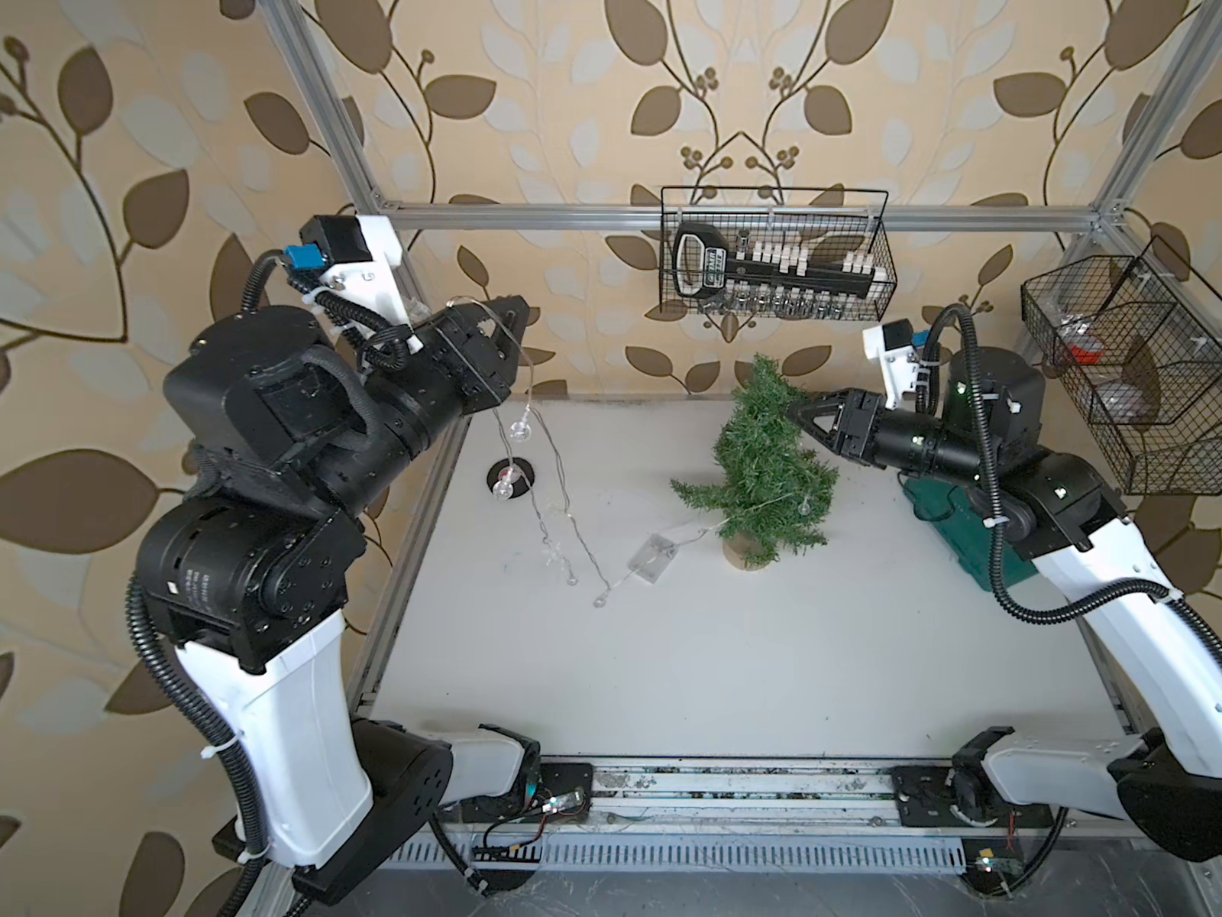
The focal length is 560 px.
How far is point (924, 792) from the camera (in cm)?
75.0
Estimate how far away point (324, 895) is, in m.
0.353
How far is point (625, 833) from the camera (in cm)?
73.1
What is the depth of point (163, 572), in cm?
27.3
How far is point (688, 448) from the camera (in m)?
0.889
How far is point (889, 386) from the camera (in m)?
0.544
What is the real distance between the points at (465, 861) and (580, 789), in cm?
15.8
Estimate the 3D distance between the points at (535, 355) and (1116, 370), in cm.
103.1
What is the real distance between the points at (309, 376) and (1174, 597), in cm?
56.3
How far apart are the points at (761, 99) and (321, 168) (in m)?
0.672
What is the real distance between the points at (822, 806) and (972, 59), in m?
1.037
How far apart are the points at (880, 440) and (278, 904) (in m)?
0.895
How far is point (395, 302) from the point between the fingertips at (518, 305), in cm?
10.7
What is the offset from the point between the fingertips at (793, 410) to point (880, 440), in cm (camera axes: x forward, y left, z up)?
-7.9, -6.9, -3.5
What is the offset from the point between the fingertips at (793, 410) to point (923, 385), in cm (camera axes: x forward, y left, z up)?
-6.3, -11.7, 2.0
